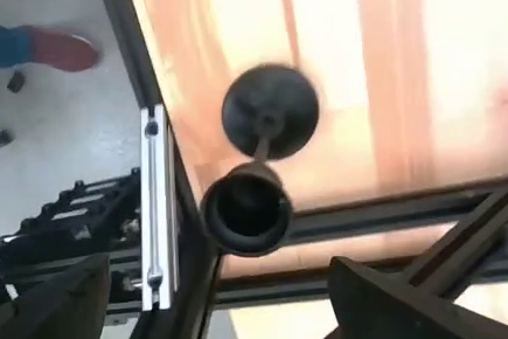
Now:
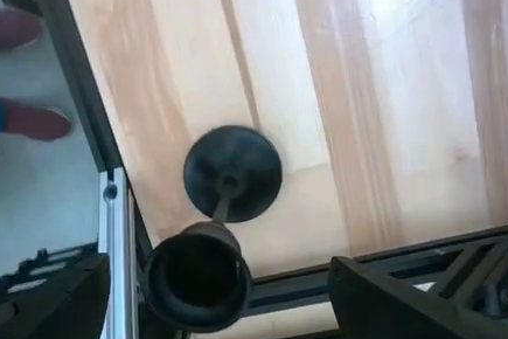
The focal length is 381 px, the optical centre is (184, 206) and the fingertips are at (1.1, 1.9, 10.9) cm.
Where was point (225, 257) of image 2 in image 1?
[270, 194]
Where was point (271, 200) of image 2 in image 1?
[306, 139]
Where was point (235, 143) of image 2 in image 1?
[275, 83]
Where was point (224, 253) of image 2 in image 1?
[269, 190]
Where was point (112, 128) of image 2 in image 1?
[153, 64]
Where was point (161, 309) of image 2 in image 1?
[213, 235]
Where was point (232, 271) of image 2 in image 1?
[276, 206]
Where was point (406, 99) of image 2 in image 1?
[455, 40]
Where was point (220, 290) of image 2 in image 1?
[264, 222]
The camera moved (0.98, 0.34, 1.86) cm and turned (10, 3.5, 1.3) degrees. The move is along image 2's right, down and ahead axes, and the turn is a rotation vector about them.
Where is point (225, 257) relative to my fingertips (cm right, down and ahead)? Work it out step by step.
Match in image 1: (270, 194)
Lens distortion: small
With the camera's turn undone = (270, 194) rotated by (-10, -3.5, -1.3) degrees = (247, 259)
Parallax in x = 247 − 225 = 22 px
Pixels from centre = 247 − 184 = 63 px
Depth = (focal length × move right − pixels from centre × move ahead) / parallax = (381 × 0.98 − 63 × 1.86) / 22 = (373.38 − 117.18) / 22 = 256.2 / 22 = 11.6 cm
Right of the camera = (x − centre x) × depth / focal length = (225 − 184) × 11.6 / 381 = 1.2 cm
Down from the camera = (y − centre y) × depth / focal length = (257 − 206) × 11.6 / 381 = 1.6 cm
From the fingertips = (right, down, depth) − fingertips = (1.2, 1.6, 11.6) − (1.1, 1.9, 10.9) = (0.1, -0.3, 0.7) cm
If I closed now, would that point be between the fingertips? maybe
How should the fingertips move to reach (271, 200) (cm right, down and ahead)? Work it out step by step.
Match in image 1: (306, 139)
Lens distortion: small
With the camera's turn undone = (306, 139) rotated by (-10, -3.5, -1.3) degrees = (278, 204)
Parallax in x = 278 − 271 = 7 px, too small to triangulate
Depth by eye ≈ 25.9 cm
Right of the camera = (x − centre x) × depth / focal length = (271 − 184) × 25.9 / 381 = 5.9 cm
Down from the camera = (y − centre y) × depth / focal length = (200 − 206) × 25.9 / 381 = -0.4 cm
From the fingertips = (right, down, depth) − fingertips = (5.9, -0.4, 25.9) − (1.1, 1.9, 10.9) = (4.8, -2.3, 15.0) cm
If I closed now, would that point be between the fingertips? no
